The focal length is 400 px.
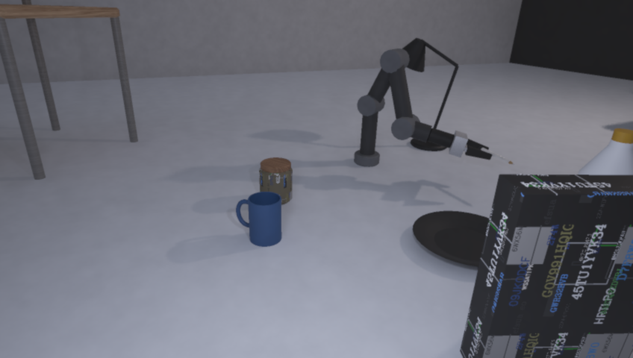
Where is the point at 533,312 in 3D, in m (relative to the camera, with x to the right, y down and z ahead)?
(0.274, 0.169, 0.505)

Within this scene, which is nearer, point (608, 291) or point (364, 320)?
point (608, 291)

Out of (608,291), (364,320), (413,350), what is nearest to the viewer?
(608,291)

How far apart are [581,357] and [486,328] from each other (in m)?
0.146

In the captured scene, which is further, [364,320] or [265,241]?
[265,241]

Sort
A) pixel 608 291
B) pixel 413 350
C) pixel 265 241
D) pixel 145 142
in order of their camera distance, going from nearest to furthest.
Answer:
pixel 608 291
pixel 413 350
pixel 265 241
pixel 145 142

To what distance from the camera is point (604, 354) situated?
54.1 cm

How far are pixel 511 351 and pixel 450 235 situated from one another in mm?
399

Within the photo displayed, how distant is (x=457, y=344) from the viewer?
0.616 m

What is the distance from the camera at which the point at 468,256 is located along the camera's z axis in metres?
0.836

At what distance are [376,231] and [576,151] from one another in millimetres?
1061

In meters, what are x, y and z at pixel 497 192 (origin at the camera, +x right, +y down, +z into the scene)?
(0.225, 0.017, 0.495)

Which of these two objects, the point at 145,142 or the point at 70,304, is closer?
the point at 70,304

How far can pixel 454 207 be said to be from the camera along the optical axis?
3.452 feet

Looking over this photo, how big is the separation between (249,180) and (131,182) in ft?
1.105

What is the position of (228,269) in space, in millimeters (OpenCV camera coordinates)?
(-172, 177, 777)

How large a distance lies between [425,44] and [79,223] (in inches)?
47.64

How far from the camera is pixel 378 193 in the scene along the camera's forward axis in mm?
1121

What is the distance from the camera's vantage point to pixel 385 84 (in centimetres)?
120.3

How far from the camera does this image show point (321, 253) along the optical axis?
839mm

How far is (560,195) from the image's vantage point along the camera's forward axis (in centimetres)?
44.0

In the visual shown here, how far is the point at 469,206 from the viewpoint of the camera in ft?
3.474

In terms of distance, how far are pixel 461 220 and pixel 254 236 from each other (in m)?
0.496
